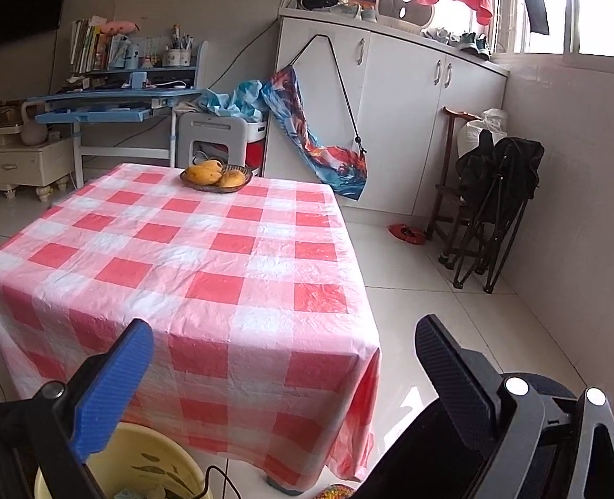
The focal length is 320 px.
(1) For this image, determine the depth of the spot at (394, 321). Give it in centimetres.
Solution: The distance between the lens and the spot at (394, 321) is 101.1cm.
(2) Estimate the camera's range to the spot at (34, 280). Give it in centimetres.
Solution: The depth of the spot at (34, 280) is 26.1cm.
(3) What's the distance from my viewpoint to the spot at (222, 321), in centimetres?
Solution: In camera coordinates, the spot at (222, 321) has a depth of 28.5cm.
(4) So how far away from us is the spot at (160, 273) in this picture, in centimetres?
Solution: The spot at (160, 273) lies at roughly 33.5cm from the camera.
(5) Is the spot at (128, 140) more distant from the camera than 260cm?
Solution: No.
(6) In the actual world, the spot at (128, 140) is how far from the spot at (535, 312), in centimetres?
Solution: The distance of the spot at (128, 140) from the spot at (535, 312) is about 217.7cm.
